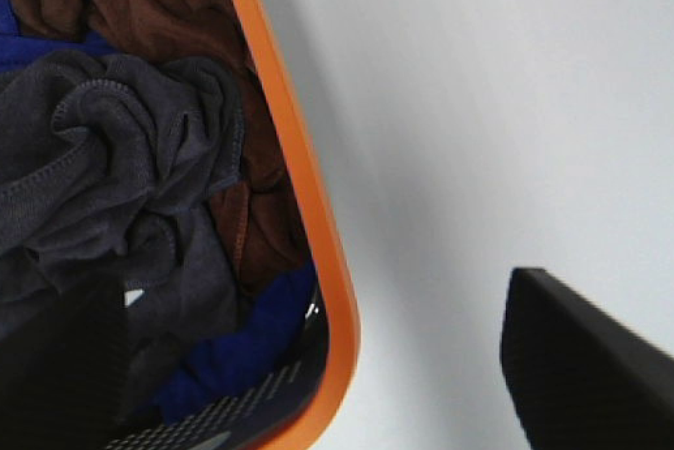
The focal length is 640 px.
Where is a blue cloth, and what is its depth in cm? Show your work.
Pixel: (224, 365)
Edges: (163, 417), (312, 293)
Apparent size = √((312 - 163)² + (417 - 293)²) = 194 px
Actual size ≈ 10.9 cm
Depth = focal length · actual size / apparent size = 640 · 10.9 / 194 = 36.0 cm
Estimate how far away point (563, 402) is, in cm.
9.7
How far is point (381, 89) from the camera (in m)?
0.441
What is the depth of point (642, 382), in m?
0.080
